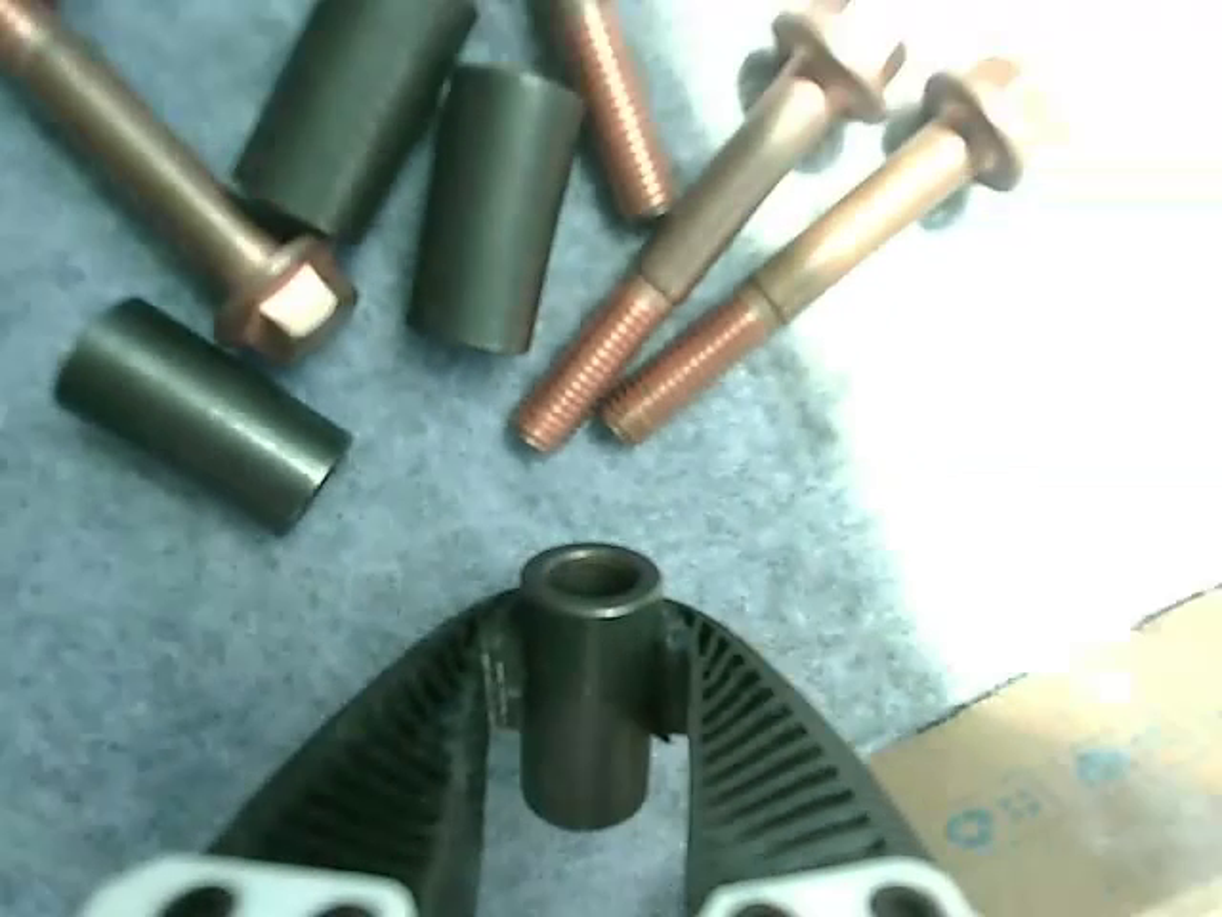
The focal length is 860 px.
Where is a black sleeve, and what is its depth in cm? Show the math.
Position in the image: (585, 681)
Opposite edges: (589, 545), (589, 828)
Size in pixels = 828 − 545 = 283 px
Physical size ≈ 3.9 cm
Distance = focal length × physical size / size in pixels = 860 × 3.9 / 283 = 11.9 cm
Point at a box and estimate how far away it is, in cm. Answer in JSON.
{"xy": [1068, 765], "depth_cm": 13.5}
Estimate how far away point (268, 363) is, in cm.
12.5
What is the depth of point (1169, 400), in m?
0.151
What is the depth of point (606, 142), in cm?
12.0
